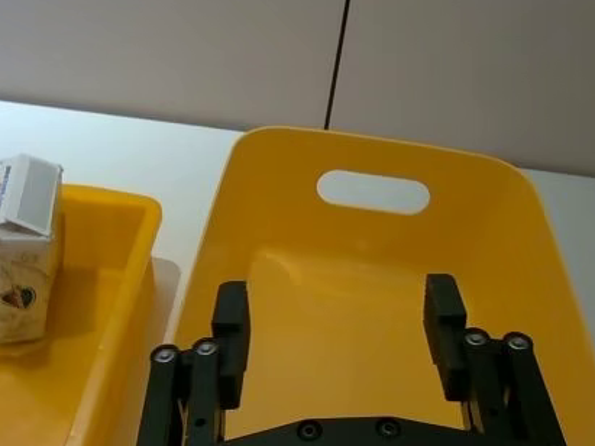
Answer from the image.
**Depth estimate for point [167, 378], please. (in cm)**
14.7 centimetres

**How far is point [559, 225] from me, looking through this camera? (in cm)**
51.5 centimetres

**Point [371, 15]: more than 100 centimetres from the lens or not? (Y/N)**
N

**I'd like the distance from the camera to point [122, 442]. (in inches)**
12.9 inches

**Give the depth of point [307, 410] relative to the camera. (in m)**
0.366 metres

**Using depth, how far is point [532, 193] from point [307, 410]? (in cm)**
19.9 centimetres

